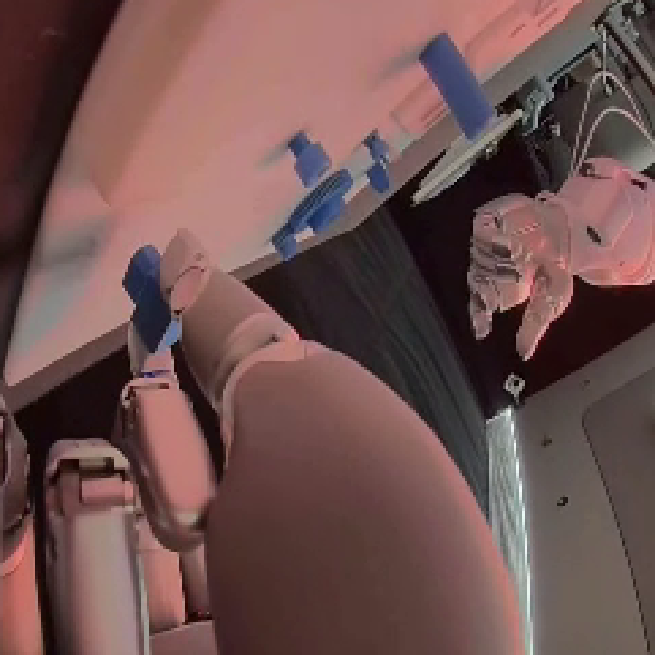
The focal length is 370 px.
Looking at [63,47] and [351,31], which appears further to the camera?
[351,31]

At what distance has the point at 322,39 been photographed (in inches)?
3.60

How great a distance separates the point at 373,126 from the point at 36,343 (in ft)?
0.74

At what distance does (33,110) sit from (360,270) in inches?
69.78

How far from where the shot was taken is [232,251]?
0.26 metres

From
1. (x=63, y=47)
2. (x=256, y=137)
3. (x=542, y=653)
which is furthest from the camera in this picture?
(x=542, y=653)

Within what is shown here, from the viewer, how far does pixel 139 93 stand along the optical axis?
0.216ft

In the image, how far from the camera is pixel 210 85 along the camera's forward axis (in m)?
0.07

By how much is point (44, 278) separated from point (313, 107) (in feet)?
0.35

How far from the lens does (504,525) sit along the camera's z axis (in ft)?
7.17

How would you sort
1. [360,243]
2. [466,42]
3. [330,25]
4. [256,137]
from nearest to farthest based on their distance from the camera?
[330,25]
[256,137]
[466,42]
[360,243]

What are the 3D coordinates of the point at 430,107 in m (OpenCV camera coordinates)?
(0.083, -0.135, 0.269)

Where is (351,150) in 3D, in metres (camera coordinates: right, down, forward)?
(0.020, -0.101, 0.260)

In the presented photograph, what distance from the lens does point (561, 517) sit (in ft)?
6.43

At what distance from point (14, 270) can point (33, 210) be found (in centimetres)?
2.3

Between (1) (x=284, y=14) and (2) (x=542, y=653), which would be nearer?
(1) (x=284, y=14)

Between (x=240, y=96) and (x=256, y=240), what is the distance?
0.653 feet

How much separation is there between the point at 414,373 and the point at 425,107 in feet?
5.67

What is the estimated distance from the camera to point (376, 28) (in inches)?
4.14

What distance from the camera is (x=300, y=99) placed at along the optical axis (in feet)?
0.37

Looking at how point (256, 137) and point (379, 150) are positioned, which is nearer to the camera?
point (256, 137)

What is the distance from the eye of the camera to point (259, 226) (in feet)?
0.84

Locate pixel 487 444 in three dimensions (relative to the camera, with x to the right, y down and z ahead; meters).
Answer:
(1.423, 0.756, 3.036)
